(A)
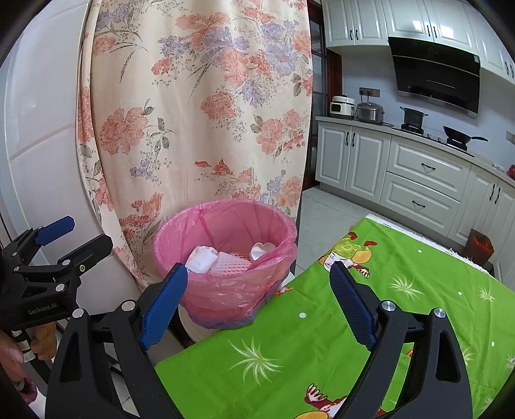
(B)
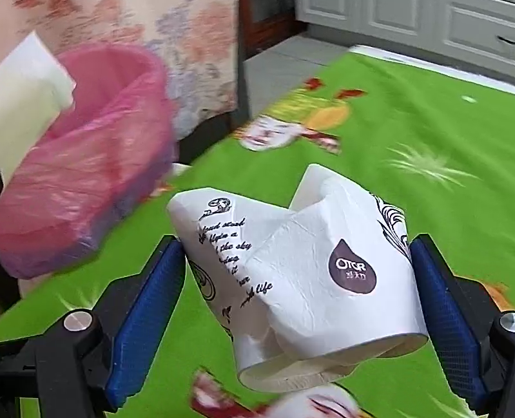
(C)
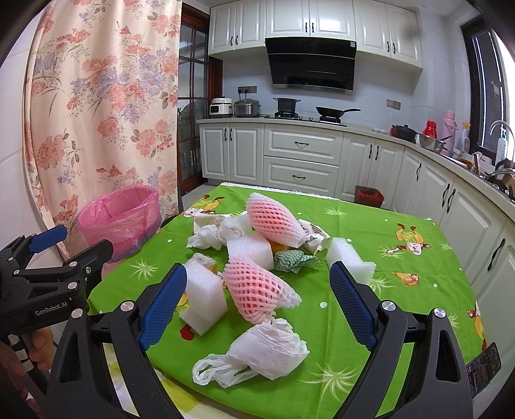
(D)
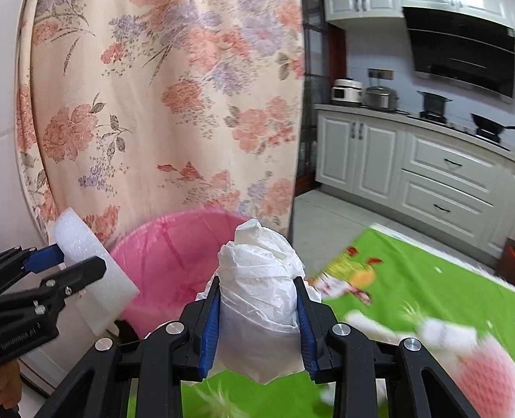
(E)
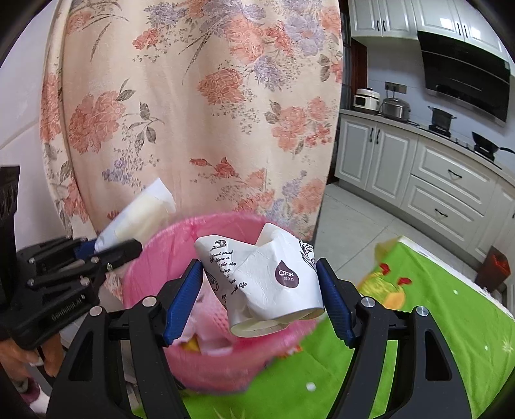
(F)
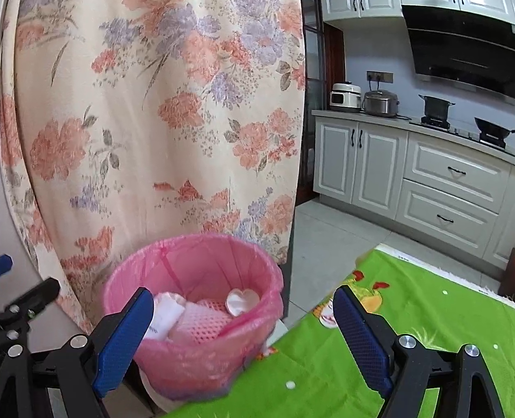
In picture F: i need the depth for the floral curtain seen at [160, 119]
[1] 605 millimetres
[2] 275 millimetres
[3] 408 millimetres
3
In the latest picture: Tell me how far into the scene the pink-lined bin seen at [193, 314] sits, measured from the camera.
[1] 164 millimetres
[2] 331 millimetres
2
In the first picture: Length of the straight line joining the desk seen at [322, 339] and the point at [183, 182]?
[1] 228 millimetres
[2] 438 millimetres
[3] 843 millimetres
2
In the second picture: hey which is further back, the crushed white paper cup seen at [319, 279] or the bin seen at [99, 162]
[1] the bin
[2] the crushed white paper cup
1
